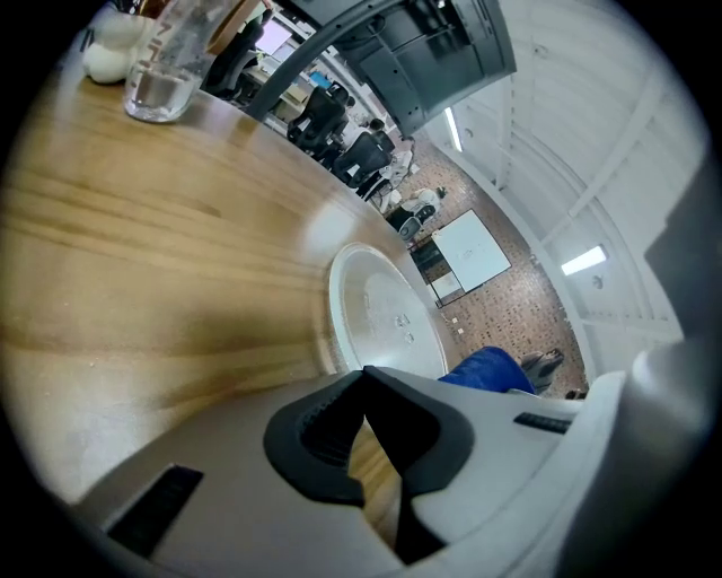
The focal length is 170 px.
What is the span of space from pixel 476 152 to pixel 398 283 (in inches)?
170.40

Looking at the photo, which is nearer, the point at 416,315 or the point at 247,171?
the point at 247,171

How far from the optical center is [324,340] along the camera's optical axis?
109mm

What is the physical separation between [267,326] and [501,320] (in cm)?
400.2

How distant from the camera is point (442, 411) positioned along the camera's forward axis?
0.06 m

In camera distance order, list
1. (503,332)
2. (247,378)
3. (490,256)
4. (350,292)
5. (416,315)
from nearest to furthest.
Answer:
(247,378) < (350,292) < (416,315) < (490,256) < (503,332)

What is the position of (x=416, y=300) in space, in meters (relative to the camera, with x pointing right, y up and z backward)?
(0.085, -0.018, -0.260)

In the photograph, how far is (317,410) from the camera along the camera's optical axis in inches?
2.49

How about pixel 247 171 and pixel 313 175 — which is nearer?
pixel 247 171

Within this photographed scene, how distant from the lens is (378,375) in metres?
0.09

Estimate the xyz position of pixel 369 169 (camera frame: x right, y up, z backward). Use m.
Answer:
(0.086, 1.506, -1.888)

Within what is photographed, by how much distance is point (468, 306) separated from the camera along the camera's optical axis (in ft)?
10.32

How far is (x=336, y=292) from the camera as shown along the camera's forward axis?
12.6 cm

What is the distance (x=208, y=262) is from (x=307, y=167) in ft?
0.84

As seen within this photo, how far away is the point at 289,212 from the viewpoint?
147 mm

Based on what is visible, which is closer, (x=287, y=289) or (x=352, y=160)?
(x=287, y=289)

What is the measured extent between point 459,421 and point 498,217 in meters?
4.16

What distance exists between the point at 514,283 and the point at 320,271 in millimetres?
3992

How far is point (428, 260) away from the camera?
316.0 centimetres

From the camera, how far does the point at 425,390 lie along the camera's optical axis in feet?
0.24

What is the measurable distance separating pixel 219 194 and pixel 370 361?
0.563 ft

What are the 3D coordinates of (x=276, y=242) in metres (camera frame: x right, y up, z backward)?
(-0.064, 0.036, -0.118)

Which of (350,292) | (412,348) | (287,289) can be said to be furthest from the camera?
(412,348)
